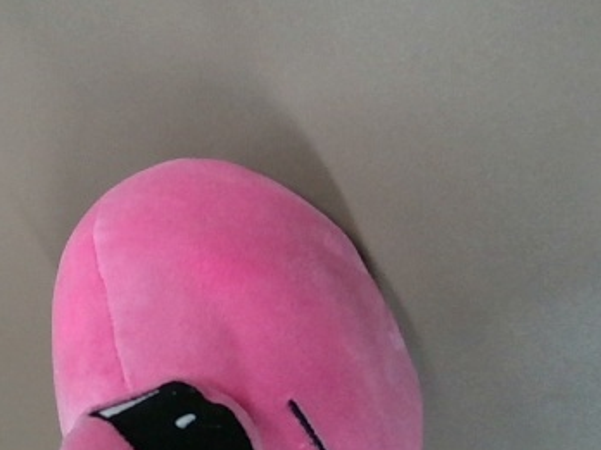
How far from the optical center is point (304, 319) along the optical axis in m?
0.219

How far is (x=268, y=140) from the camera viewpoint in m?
0.318

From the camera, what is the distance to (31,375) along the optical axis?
1.223 ft

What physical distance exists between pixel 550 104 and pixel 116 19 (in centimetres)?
19.4

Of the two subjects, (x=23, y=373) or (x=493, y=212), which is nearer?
(x=493, y=212)

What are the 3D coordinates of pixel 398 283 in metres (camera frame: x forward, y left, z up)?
(0.327, -0.046, -0.029)

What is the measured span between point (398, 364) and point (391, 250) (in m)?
0.077

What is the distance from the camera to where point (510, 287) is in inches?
12.56

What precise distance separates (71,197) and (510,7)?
0.722ft

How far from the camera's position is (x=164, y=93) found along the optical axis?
12.56 inches

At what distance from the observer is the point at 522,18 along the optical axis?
0.290m

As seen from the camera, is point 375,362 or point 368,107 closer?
point 375,362

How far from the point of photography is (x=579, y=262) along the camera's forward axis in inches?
12.28

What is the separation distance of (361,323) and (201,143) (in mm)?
131

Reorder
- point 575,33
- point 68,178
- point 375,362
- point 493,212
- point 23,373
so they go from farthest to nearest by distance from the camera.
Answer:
point 23,373 → point 68,178 → point 493,212 → point 575,33 → point 375,362

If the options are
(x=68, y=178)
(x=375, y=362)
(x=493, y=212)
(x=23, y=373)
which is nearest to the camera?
(x=375, y=362)

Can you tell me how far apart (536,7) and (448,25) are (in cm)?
3.4

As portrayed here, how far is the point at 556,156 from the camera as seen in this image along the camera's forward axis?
0.302 meters

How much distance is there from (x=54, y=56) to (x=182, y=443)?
22.6 cm

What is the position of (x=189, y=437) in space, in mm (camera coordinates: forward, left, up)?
(170, 29, -56)

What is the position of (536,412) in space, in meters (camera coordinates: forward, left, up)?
(0.333, -0.115, -0.093)

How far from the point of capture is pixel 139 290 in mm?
220

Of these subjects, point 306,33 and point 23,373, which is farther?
point 23,373
